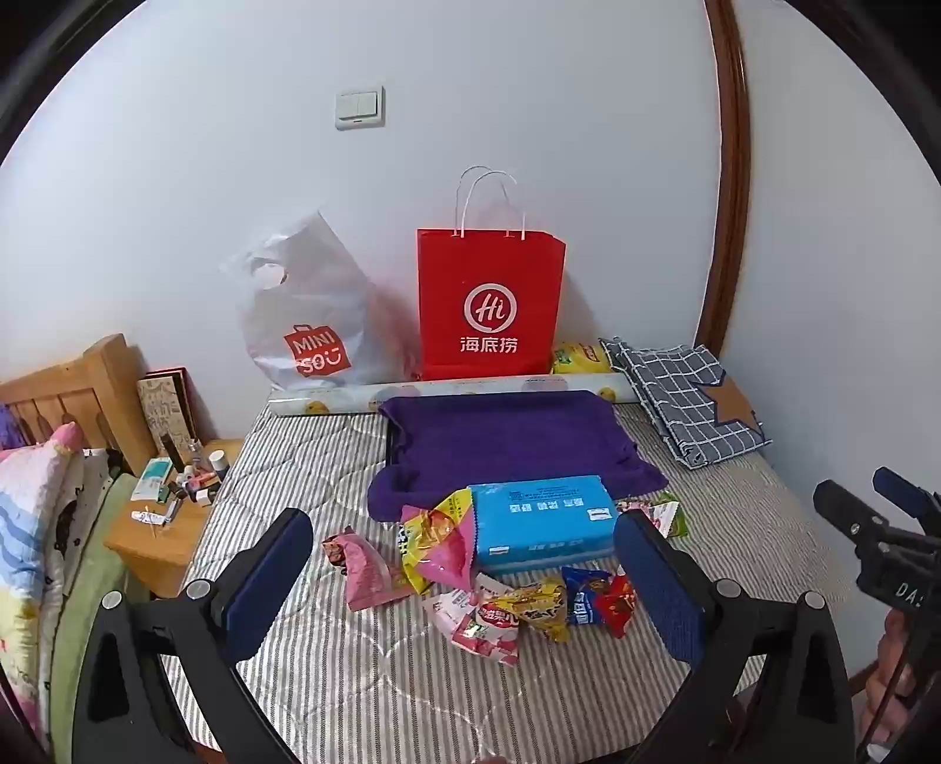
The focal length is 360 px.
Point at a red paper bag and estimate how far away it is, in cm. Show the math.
Location: (488, 287)
Endpoints: (418, 299), (559, 294)
Size in the image = sqrt((559 - 418)^2 + (299 - 294)^2) = 141 px
True size ≈ 22.6 cm
Depth = focal length * true size / size in the image = 360 * 22.6 / 141 = 57.7 cm
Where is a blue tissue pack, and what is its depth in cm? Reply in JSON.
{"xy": [560, 520], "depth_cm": 33.4}
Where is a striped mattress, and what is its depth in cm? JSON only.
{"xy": [367, 685], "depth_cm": 23.6}
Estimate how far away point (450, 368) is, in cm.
62.1
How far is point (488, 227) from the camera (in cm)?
60.7
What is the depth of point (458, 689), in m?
0.24
